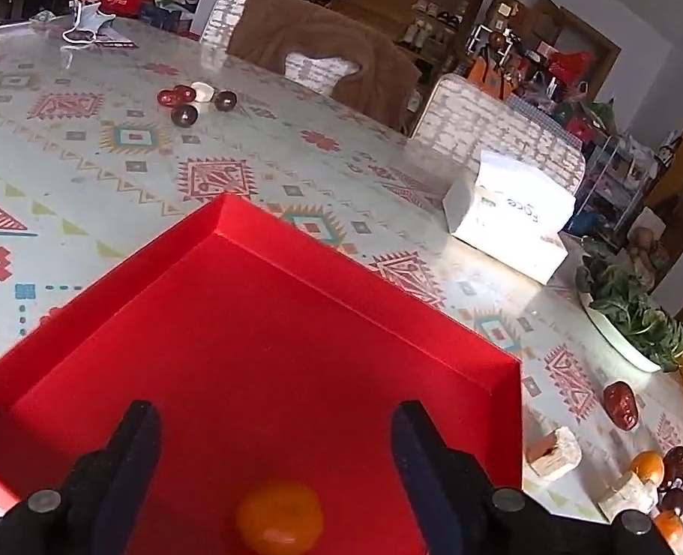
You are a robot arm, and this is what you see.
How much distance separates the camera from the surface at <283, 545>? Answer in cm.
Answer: Its depth is about 14.9 centimeters.
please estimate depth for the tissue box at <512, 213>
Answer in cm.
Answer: Around 47.9 centimeters.
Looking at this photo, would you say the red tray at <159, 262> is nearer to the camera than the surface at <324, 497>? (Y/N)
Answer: N
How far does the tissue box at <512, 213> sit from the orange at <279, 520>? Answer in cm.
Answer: Roughly 41.9 centimeters.
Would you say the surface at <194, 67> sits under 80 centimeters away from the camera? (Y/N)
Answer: Y
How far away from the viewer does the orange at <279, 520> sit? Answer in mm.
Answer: Roughly 154 millimeters.
